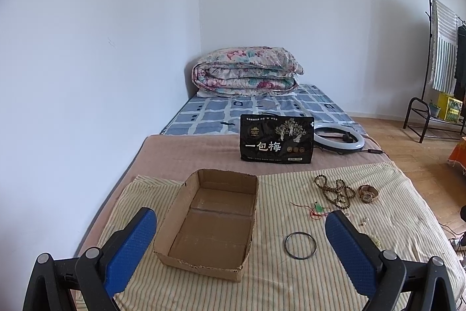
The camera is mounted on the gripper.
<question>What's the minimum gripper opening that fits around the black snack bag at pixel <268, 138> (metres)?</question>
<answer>about 0.148 metres</answer>
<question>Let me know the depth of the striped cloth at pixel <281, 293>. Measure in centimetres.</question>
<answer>about 29.5 centimetres</answer>
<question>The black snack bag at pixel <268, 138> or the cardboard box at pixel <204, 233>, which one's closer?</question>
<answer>the cardboard box</answer>
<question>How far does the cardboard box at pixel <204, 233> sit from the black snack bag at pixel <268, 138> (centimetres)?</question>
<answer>about 35.1 centimetres</answer>
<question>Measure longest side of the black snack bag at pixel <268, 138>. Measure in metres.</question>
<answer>about 0.231 metres</answer>
